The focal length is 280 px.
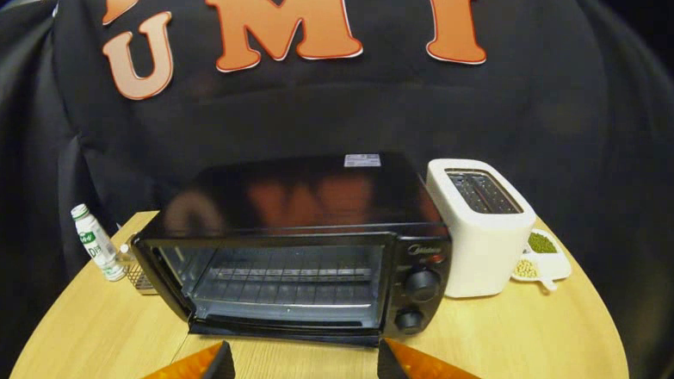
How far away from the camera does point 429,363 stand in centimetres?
10.1

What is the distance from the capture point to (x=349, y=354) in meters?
0.289

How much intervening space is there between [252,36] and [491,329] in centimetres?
79.3

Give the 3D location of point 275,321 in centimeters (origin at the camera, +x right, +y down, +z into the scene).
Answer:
(-7.4, 18.8, 31.0)

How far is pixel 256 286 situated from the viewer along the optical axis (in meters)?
0.360

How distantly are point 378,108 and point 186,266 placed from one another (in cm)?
55.2

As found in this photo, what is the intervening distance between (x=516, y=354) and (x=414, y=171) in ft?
1.034

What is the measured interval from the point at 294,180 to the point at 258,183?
0.046 metres

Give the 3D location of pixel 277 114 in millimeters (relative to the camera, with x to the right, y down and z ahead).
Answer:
(-139, -213, 662)

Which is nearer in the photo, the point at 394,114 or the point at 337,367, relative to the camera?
the point at 337,367

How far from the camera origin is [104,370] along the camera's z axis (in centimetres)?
23.1

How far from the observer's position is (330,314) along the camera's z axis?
12.51 inches

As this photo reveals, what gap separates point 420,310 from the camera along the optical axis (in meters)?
0.268

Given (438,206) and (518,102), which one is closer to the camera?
(438,206)

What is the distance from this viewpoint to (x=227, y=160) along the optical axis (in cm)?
73.7

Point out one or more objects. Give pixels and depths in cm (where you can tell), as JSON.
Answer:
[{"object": "wooden table", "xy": [105, 342], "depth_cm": 28.4}, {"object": "small bottle", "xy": [95, 243], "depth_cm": 38.5}, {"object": "black toaster oven", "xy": [296, 254]}, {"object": "white slot toaster", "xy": [480, 229], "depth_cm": 30.8}]

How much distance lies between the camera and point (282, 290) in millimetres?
355

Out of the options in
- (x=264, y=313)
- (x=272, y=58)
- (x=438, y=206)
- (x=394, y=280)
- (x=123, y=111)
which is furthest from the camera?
(x=123, y=111)
